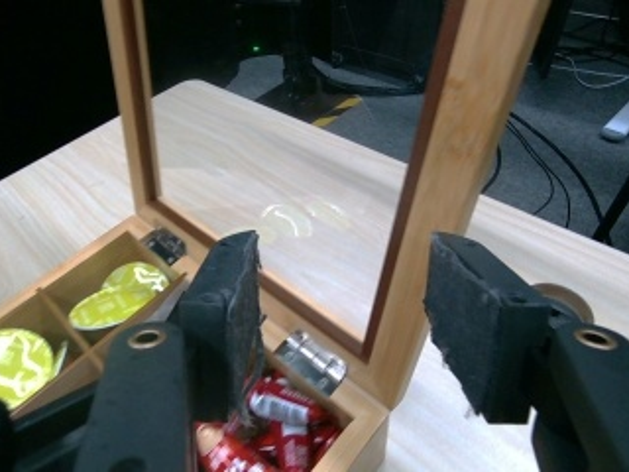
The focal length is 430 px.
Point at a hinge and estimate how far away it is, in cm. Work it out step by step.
Location: (319, 366)
Opposite edges: (286, 340), (340, 382)
Span in pixels = sqrt((340 - 286)^2 + (382 - 340)^2) = 68 px
True span: about 3.7 cm
Distance = focal length * true span / span in pixels = 430 * 3.7 / 68 = 23.4 cm
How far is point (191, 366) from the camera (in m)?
0.07
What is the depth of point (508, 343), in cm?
7.2
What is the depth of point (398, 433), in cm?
26.6
